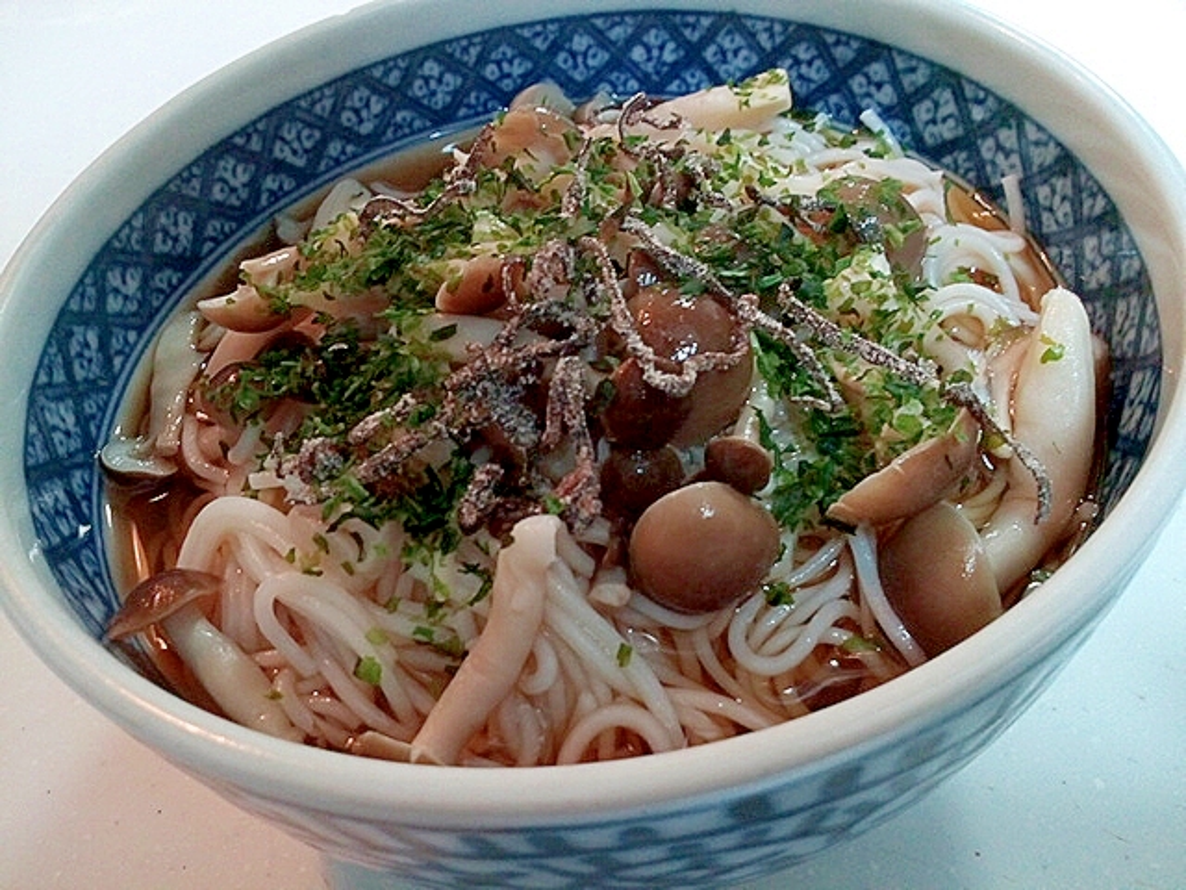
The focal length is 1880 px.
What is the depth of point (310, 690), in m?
0.27
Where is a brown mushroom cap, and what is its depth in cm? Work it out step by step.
Pixel: (686, 342)
Edges: (660, 286), (723, 425)
Apparent size = √((723 − 660)² + (425 − 286)²) = 153 px
True size ≈ 2.0 cm
Distance = focal length × true size / apparent size = 1880 × 2.0 / 153 = 24.6 cm
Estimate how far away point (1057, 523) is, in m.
0.26
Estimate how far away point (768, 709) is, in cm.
26.0
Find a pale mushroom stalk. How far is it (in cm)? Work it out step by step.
Pixel: (1047, 436)
Edges: (1007, 588), (1073, 295)
Apparent size = √((1073 − 1007)² + (588 − 295)²) = 300 px
True size ≈ 4.3 cm
Distance = focal length × true size / apparent size = 1880 × 4.3 / 300 = 26.9 cm
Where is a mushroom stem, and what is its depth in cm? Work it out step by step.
Pixel: (495, 644)
Edges: (438, 762), (555, 516)
Apparent size = √((555 − 438)² + (762 − 516)²) = 272 px
True size ≈ 3.6 cm
Distance = focal length × true size / apparent size = 1880 × 3.6 / 272 = 24.9 cm
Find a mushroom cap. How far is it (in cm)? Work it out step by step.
Pixel: (703, 547)
Edges: (630, 566), (777, 527)
Apparent size = √((777 − 630)² + (566 − 527)²) = 152 px
True size ≈ 2.0 cm
Distance = focal length × true size / apparent size = 1880 × 2.0 / 152 = 24.7 cm
